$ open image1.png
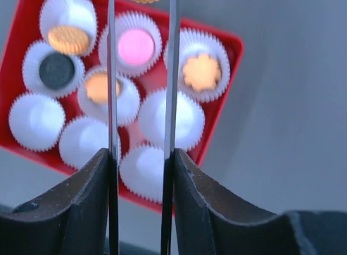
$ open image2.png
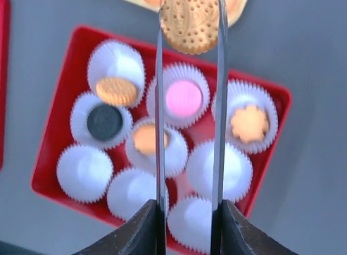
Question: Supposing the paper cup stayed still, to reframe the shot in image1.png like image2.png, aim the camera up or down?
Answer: up

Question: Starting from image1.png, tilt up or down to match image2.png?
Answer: up

